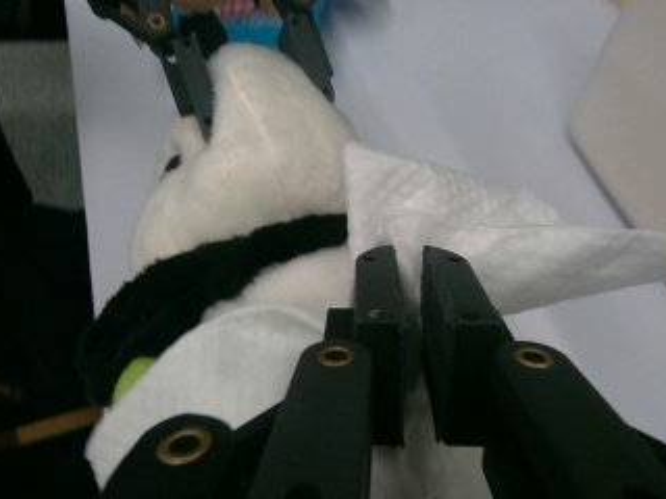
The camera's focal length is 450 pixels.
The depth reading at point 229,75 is 18 centimeters.
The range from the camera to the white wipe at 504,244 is 11 centimeters.
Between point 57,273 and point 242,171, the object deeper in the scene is point 57,273.
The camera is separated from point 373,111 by 36 centimeters.
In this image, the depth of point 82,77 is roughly 38 centimeters.
